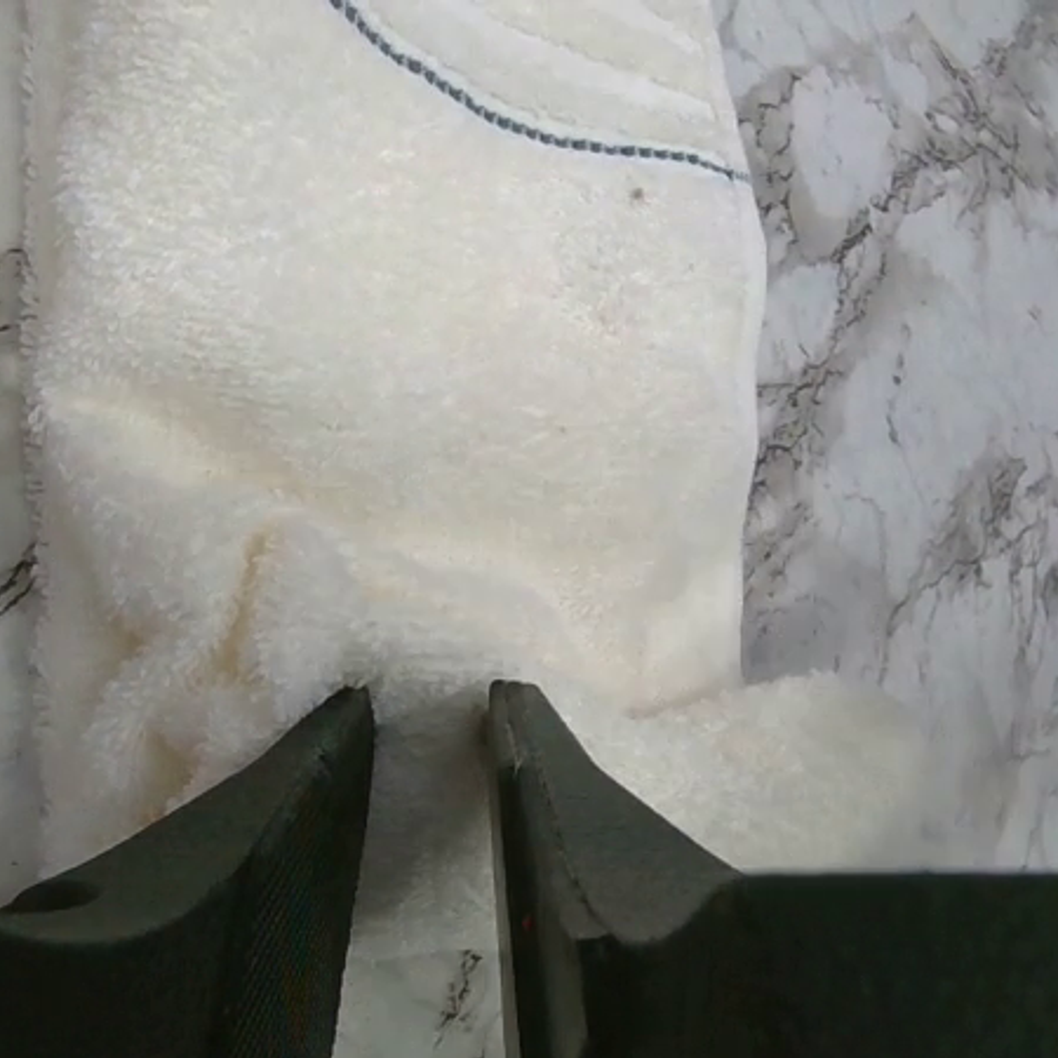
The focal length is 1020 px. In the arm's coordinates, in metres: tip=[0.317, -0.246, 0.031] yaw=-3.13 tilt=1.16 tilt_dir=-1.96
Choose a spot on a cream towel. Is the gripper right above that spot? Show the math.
Cream towel: at (400, 240)
Where the gripper would land: (424, 703)
Offset right in the image ~ 0.001 m
Offset up in the image ~ 0.074 m
Image right, in the arm's axes = (cos(yaw), sin(yaw)) = (cos(-3.13), sin(-3.13)) = (-1.000, -0.012)
Image up, in the arm's axes = (-sin(yaw), cos(yaw)) = (0.012, -1.000)
Move = offset right * image right + offset up * image up = 0.001 * (-1.000, -0.012) + 0.074 * (0.012, -1.000) = (0.000, -0.074) m
Goal = tip + move = (0.317, -0.246) + (0.000, -0.074) = (0.317, -0.320) m
Length of the move = sqrt(0.000**2 + (-0.074)**2) = 0.074 m
Lined up (within 0.02 m)? 0.074 >= 0.02, so no
